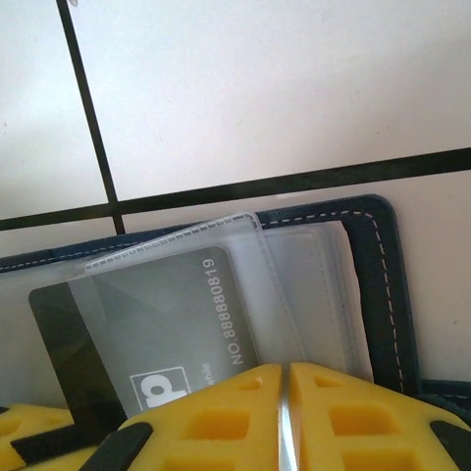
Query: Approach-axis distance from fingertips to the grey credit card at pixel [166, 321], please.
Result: The grey credit card at pixel [166, 321] is 0.3 inches ahead.
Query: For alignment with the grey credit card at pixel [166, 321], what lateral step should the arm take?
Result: 1.2 inches to the left, more or less.
